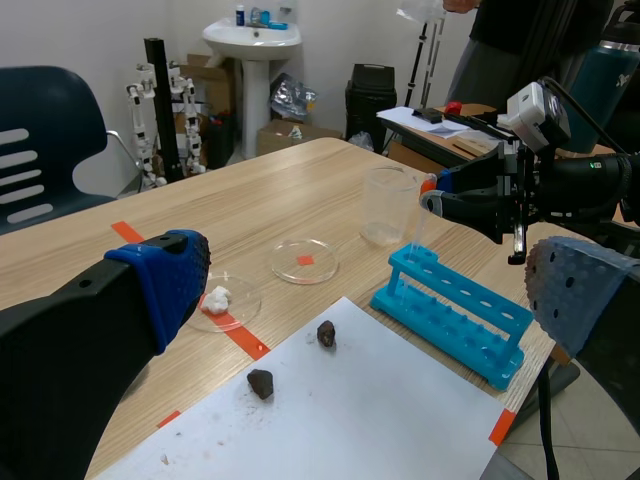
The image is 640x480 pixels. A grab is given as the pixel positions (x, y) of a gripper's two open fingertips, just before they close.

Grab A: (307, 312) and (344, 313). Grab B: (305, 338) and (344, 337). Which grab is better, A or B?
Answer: B

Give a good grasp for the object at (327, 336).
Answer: [[306, 340], [343, 336]]

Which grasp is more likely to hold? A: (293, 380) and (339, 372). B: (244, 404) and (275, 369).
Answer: B

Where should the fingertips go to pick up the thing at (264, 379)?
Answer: [[235, 389], [284, 386]]

